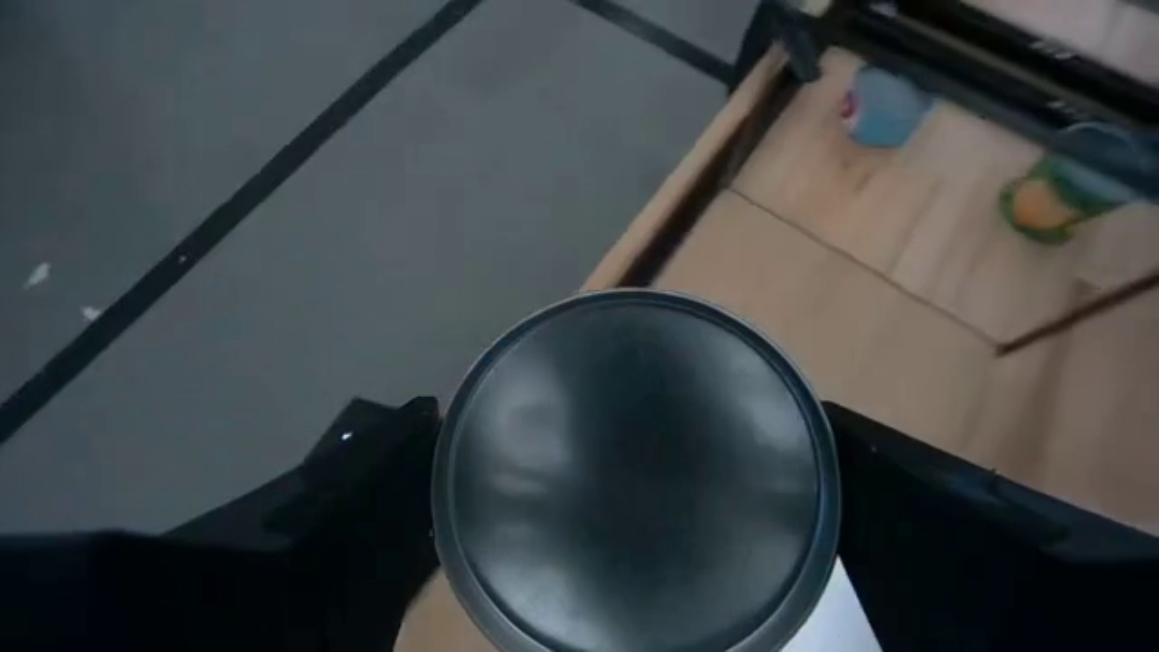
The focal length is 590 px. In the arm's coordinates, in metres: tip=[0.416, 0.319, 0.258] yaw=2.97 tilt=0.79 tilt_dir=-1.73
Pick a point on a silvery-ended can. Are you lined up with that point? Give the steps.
Silvery-ended can: at (634, 475)
Spot straight below the gripper: (637, 435)
Offset right in the picture ~ -0.002 m
Offset up in the picture ~ -0.011 m
Picture right, in the arm's axes = (cos(yaw), sin(yaw)) = (cos(2.97), sin(2.97)) = (-0.985, 0.171)
Picture up, in the arm's axes = (-sin(yaw), cos(yaw)) = (-0.171, -0.985)
Move = offset right * picture right + offset up * picture up = -0.002 * (-0.985, 0.171) + (-0.011) * (-0.171, -0.985) = (0.004, 0.010) m
Target = tip + move = (0.416, 0.319) + (0.004, 0.010) = (0.420, 0.329) m
Distance to move = sqrt(0.004**2 + 0.010**2) = 0.011 m
Lined up (within 0.02 m)? 0.011 < 0.02, so yes
